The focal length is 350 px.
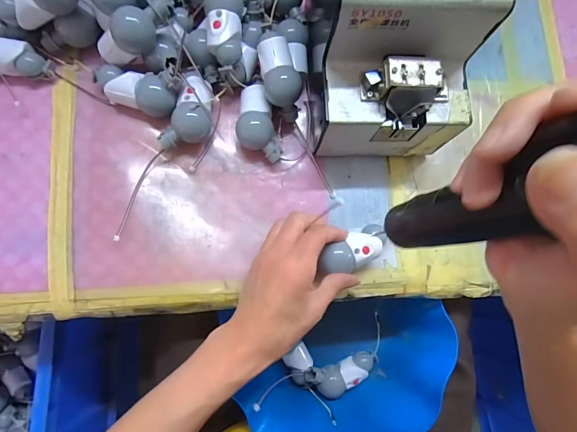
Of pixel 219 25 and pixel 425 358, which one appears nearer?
pixel 219 25

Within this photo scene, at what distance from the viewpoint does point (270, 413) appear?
0.382 m

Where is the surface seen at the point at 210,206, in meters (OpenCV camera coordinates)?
(-0.076, -0.009, 0.338)

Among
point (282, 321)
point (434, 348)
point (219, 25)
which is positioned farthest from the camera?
point (434, 348)

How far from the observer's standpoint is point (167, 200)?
0.331 m

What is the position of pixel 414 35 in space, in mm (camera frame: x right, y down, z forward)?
(105, -150, 289)

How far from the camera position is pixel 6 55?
0.318 metres

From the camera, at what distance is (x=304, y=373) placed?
1.349 feet

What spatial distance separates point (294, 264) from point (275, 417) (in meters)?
0.211

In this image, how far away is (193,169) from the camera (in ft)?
1.114

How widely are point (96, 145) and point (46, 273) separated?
0.414 ft

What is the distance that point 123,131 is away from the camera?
13.33 inches

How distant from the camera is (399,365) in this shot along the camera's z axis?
16.46 inches

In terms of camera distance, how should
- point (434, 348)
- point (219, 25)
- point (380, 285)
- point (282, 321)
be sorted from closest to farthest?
point (282, 321)
point (219, 25)
point (380, 285)
point (434, 348)

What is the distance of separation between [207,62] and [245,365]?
28.2 centimetres

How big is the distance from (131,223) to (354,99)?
0.749ft

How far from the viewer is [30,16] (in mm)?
306

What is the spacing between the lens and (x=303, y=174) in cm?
35.7

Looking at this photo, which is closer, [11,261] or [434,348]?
[11,261]

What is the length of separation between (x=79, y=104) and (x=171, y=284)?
19.6 cm

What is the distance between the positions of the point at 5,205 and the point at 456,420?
1.765 feet

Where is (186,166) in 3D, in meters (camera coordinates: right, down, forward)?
(-0.101, -0.049, 0.342)
